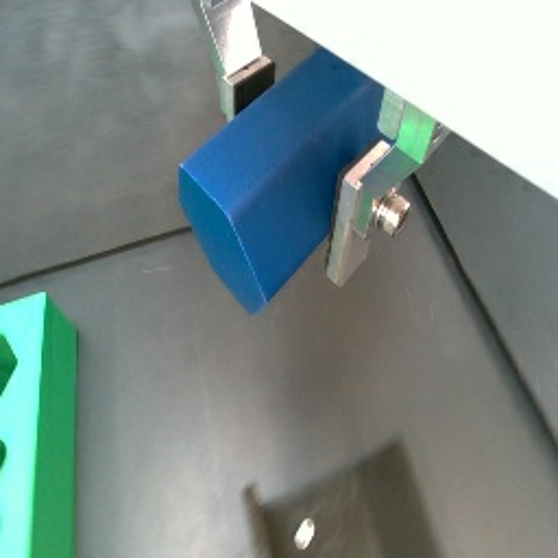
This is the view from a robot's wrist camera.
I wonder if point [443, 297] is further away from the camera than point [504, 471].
yes

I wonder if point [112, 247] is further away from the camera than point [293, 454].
yes

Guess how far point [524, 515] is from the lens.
239 mm

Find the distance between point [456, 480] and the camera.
249 mm

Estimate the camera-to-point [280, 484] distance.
253 mm

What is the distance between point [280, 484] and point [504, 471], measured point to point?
167 mm

